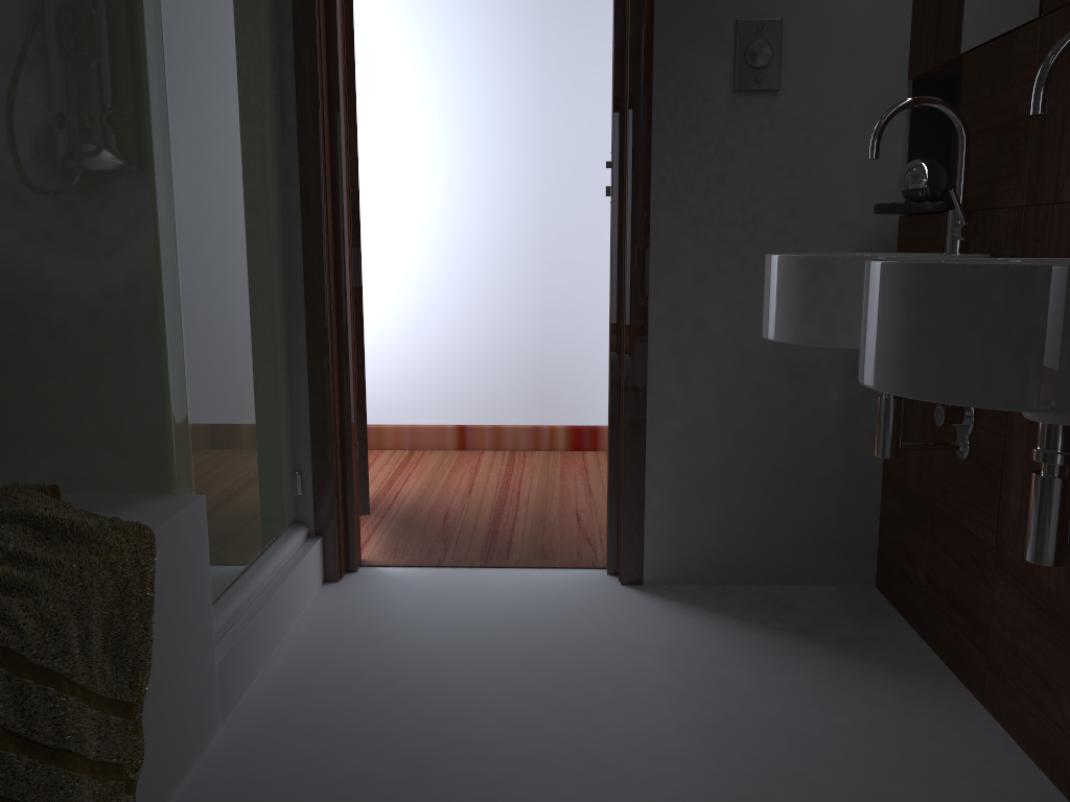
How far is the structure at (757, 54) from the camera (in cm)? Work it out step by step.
Endpoints: (759, 19), (756, 90)
Real size ≈ 16.9 cm
Size in pixels = √((759 - 756)² + (90 - 19)²) = 71 px
Focal length ≈ 930 px
Depth = focal length × real size / size in pixels = 930 × 16.9 / 71 = 221.4 cm
